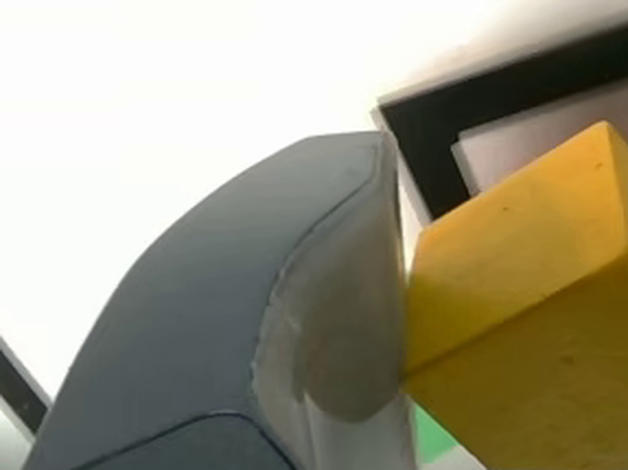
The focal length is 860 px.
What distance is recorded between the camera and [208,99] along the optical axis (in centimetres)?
25.5

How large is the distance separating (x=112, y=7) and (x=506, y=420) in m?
0.18

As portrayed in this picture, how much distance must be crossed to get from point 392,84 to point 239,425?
179 millimetres

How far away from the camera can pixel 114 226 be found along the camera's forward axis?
0.946 ft

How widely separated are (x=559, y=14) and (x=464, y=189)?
0.06 m

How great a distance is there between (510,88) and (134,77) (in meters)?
0.11

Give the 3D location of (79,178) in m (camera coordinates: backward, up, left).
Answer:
(-0.281, 0.018, 0.074)

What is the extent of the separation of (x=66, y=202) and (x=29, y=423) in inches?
4.39

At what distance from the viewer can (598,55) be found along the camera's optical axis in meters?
0.22

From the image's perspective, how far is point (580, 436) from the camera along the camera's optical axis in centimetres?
11.8

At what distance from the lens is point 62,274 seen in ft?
1.00

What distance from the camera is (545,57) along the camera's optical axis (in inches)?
8.94

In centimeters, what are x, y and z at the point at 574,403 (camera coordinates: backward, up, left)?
(-11.5, -2.3, -3.6)

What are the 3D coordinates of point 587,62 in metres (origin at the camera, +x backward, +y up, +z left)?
(-0.226, 0.047, -0.074)

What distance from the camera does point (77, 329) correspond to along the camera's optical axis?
31.8 centimetres

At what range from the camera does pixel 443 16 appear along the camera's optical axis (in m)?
0.23

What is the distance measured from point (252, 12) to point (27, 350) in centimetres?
16.5

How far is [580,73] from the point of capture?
0.746 ft
